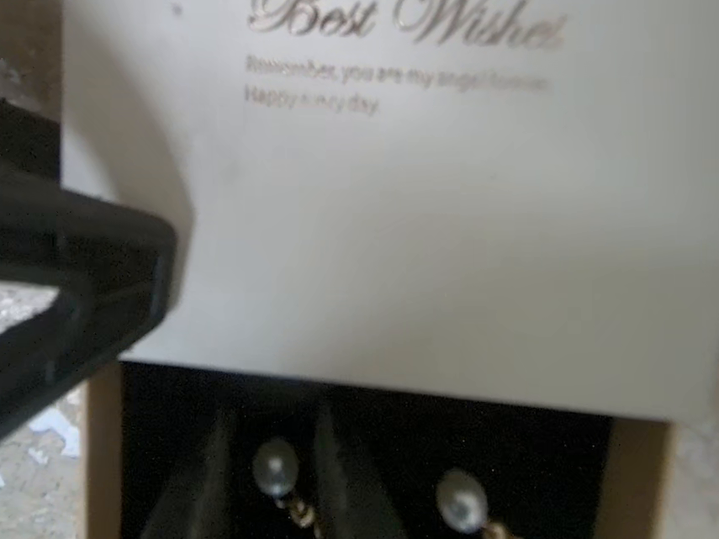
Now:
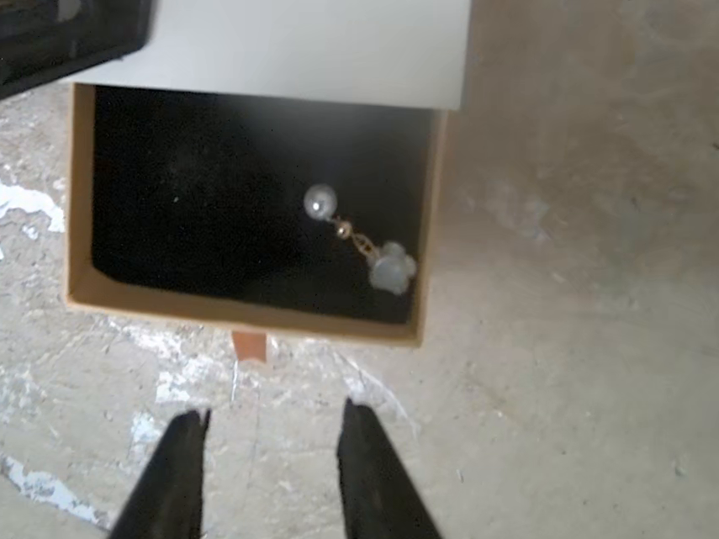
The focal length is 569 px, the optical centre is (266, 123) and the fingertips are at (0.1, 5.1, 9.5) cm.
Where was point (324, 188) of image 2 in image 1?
[466, 482]
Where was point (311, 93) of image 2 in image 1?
[451, 388]
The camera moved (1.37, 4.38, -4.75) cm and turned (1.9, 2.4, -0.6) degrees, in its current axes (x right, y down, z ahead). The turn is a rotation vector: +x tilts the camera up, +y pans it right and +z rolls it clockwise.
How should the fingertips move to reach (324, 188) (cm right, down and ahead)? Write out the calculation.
Match in image 1: (466, 482)
Lens distortion: small
With the camera's turn undone = (466, 482) rotated by (-1.9, -2.4, 0.6) degrees = (440, 506)
Parallax in y = 506 − 188 = 318 px
Pixels from centre = 506 − 123 = 383 px
Depth = (focal length × move down − pixels from centre × move ahead) ÷ parallax = (569 × 4.38 − 383 × (-4.75)) ÷ 318 = (2492.22 − (-1819.25)) ÷ 318 = 4311.47 ÷ 318 = 13.6 cm
Right of the camera = (x − centre x) × depth ÷ focal length = (324 − 266) × 13.6 ÷ 569 = 1.4 cm
Down from the camera = (y − centre y) × depth ÷ focal length = (188 − 123) × 13.6 ÷ 569 = 1.6 cm
From the fingertips = (right, down, depth) − fingertips = (1.4, 1.6, 13.6) − (0.1, 5.1, 9.5) = (1.3, -3.5, 4.1) cm
Between the fingers? no
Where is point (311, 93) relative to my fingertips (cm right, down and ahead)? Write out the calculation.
Match in image 1: (451, 388)
Lens distortion: small
With the camera's turn undone = (451, 388) rotated by (-1.9, -2.4, 0.6) degrees = (425, 410)
Parallax in y = 410 − 93 = 317 px
Pixels from centre = 410 − 123 = 287 px
Depth = (focal length × move down − pixels from centre × move ahead) ÷ parallax = (569 × 4.38 − 287 × (-4.75)) ÷ 317 = (2492.22 − (-1363.25)) ÷ 317 = 3855.47 ÷ 317 = 12.2 cm
Right of the camera = (x − centre x) × depth ÷ focal length = (311 − 266) × 12.2 ÷ 569 = 1.0 cm
Down from the camera = (y − centre y) × depth ÷ focal length = (93 − 123) × 12.2 ÷ 569 = -0.6 cm
From the fingertips = (right, down, depth) − fingertips = (1.0, -0.6, 12.2) − (0.1, 5.1, 9.5) = (0.9, -5.7, 2.7) cm
Between the fingers? no
